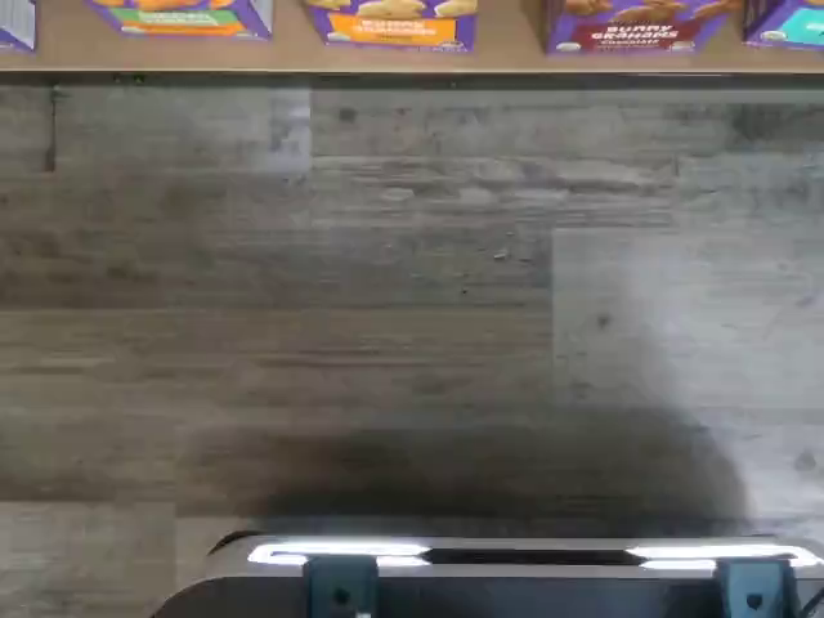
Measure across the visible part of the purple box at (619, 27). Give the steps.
Physical size ≈ 14.2 cm
Edge pixels: (550, 27), (722, 27)
Size in the image = 722 - 550 = 172 px
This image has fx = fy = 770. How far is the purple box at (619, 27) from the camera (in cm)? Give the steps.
Depth = focal length · physical size / size in the image = 770 · 14.2 / 172 = 63.6 cm
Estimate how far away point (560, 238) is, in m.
0.792
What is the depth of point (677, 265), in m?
0.790
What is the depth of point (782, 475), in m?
0.790
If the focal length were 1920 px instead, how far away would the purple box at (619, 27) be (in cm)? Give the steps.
Depth = focal length · physical size / size in the image = 1920 · 14.2 / 172 = 158.5 cm
